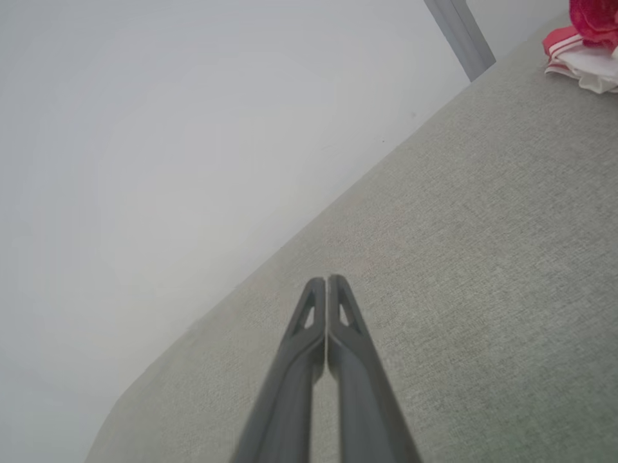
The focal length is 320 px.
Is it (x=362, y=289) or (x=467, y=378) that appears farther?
(x=362, y=289)

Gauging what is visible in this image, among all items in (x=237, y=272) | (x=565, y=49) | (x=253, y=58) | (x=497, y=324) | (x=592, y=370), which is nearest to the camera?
(x=592, y=370)

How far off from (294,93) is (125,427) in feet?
1.899

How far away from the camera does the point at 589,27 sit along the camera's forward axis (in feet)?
0.661

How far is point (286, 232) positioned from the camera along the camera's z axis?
64.0 centimetres

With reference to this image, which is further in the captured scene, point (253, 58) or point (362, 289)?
point (253, 58)

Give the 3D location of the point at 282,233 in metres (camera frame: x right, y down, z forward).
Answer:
(-0.051, 0.004, 0.641)

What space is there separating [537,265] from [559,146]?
9.9cm

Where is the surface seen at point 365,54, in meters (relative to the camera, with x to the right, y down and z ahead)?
(0.091, -0.287, 0.503)

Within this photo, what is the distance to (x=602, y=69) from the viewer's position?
19.8cm

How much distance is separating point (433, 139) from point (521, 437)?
285 millimetres

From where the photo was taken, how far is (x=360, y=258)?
0.286 m

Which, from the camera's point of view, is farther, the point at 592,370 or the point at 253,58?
the point at 253,58

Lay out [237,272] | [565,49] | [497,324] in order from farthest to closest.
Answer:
[237,272], [565,49], [497,324]

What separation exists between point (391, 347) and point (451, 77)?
1.651 feet

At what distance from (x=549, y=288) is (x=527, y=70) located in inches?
10.04

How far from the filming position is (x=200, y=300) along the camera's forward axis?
2.255ft

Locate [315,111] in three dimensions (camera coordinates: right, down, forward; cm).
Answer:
(1.2, -20.6, 54.0)

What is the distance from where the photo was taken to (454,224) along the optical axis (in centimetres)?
23.0

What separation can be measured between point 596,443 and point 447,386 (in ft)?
0.213

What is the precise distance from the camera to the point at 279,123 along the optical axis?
545 mm

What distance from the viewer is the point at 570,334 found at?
0.141 metres

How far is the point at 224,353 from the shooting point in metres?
0.365
